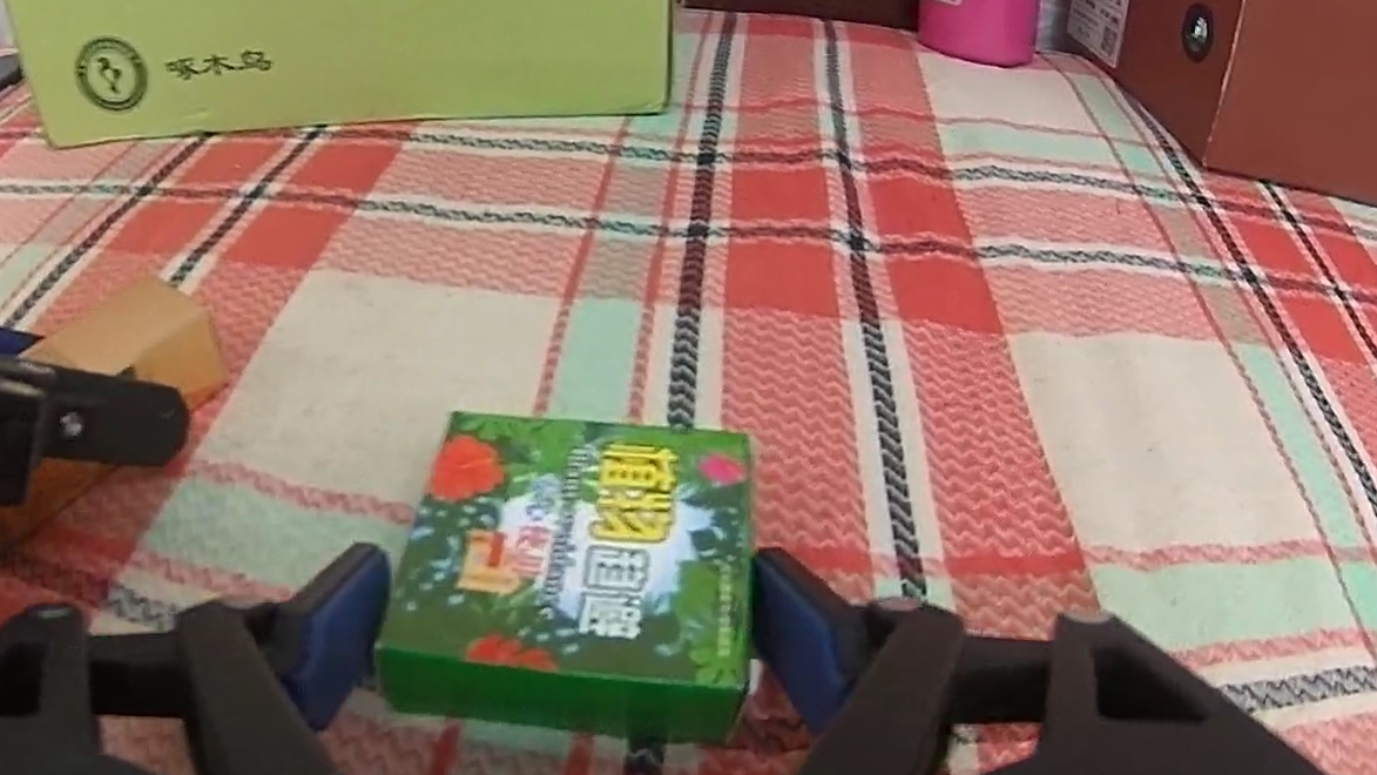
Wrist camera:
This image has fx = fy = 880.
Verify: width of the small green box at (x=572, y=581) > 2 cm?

Yes

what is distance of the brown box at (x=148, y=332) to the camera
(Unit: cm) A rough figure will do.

19

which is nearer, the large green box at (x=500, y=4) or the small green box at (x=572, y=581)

small green box

